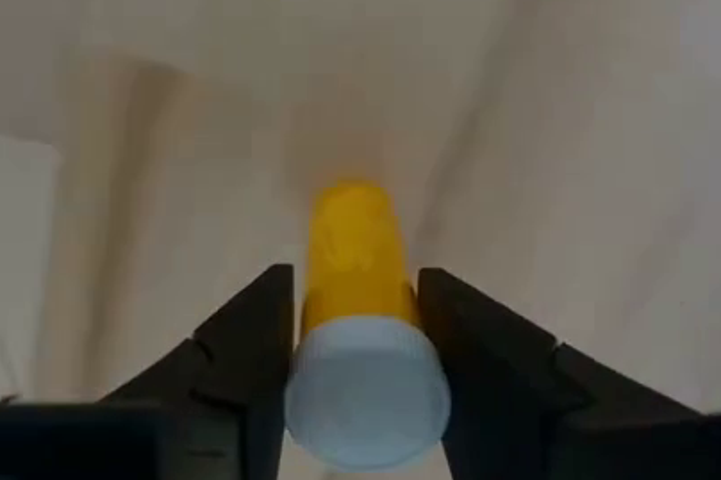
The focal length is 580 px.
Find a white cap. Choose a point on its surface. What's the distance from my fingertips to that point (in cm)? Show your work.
Where the fingertips would meet: pixel (366, 300), depth ≈ 11.0 cm
White cap: pixel (366, 393), depth ≈ 8.0 cm
Forward = object depth - fingertip depth = 8.0 - 11.0 = -3.0 cm
Right of the fingertips ≈ -0.3 cm
Down from the fingertips ≈ 0.8 cm
Distance = √(forward² + right² + down²) = √((-3.0)² + (-0.3)² + 0.8²) = 3.1 cm
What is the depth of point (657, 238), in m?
0.17
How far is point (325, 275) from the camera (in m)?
0.10
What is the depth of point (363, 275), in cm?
10.0
